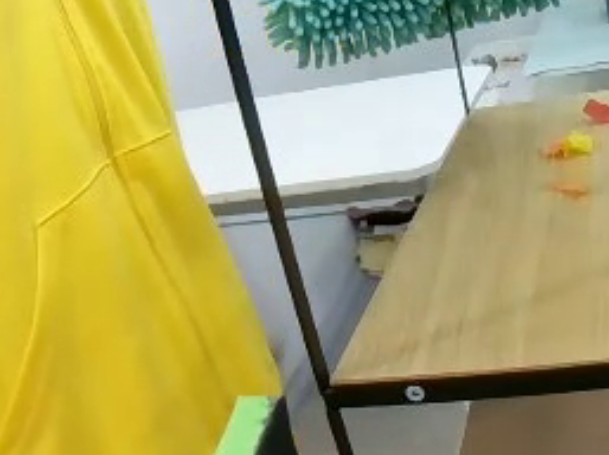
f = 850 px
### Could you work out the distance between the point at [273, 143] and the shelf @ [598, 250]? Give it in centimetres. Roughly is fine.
99

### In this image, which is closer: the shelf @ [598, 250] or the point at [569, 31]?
shelf @ [598, 250]

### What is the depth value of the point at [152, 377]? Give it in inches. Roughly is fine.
23

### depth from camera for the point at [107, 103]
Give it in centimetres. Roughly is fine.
61

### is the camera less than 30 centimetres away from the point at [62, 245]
no

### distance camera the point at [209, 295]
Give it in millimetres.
669

